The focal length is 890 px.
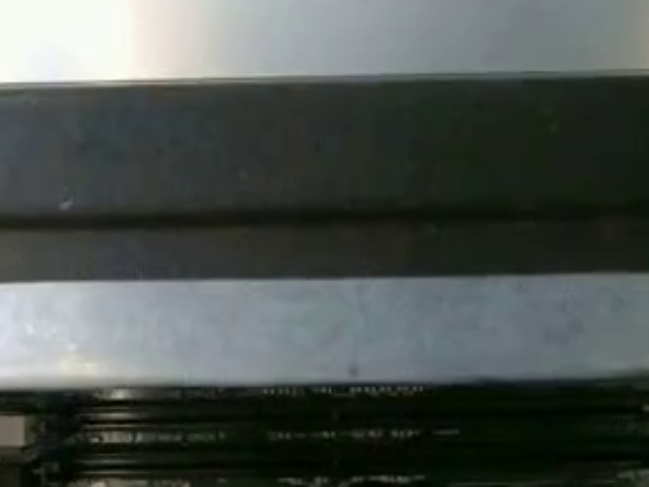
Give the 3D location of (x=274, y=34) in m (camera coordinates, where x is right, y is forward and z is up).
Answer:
(-0.013, 0.233, 0.056)

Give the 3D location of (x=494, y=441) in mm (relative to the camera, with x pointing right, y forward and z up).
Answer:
(38, 200, -44)

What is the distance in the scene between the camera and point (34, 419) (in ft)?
0.620

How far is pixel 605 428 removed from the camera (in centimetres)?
19.9

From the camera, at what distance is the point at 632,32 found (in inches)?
9.06

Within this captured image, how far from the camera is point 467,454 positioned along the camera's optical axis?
0.201 meters

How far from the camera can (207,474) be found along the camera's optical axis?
7.99 inches

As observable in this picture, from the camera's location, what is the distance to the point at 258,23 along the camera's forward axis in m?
0.233

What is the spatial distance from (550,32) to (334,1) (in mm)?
58

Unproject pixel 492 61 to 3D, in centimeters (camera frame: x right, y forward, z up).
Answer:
(4.5, 23.2, 4.9)

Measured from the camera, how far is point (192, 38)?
0.765ft

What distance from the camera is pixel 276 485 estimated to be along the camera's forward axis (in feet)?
0.663

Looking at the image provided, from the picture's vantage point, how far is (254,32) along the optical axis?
0.233 metres
